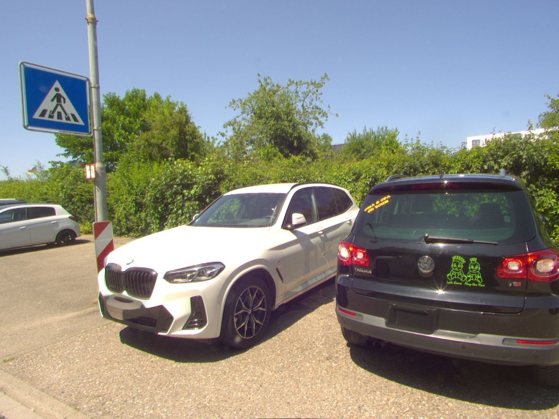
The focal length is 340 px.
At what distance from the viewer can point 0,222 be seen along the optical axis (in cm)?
1052

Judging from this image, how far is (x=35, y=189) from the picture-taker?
60.3 ft

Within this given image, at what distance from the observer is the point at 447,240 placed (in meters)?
2.37

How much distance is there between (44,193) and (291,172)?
1424cm

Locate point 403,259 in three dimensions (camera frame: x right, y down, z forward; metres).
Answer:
(0.90, 0.35, 2.45)

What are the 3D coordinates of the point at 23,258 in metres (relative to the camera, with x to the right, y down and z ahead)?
(-7.04, 1.29, 9.63)

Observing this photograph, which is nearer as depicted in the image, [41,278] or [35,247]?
[41,278]

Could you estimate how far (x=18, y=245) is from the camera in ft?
35.2

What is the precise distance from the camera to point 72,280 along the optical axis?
682 cm

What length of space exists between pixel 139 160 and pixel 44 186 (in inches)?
188

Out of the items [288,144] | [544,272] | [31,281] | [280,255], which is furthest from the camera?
[288,144]

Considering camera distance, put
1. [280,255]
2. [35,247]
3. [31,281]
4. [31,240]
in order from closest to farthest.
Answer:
[280,255] < [31,281] < [31,240] < [35,247]

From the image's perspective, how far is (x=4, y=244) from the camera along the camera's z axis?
414 inches

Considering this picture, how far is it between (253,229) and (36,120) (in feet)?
10.2

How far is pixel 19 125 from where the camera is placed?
4387 millimetres

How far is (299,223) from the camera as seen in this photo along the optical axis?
4.23 meters

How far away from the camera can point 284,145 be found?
15.8 meters

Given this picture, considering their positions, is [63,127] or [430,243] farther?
[63,127]

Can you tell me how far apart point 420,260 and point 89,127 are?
15.6 ft

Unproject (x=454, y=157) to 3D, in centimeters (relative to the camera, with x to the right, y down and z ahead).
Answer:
(399, -112, 769)

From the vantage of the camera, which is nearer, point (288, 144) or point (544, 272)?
point (544, 272)

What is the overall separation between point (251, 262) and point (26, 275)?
6.61 meters

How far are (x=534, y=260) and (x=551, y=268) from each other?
201 mm
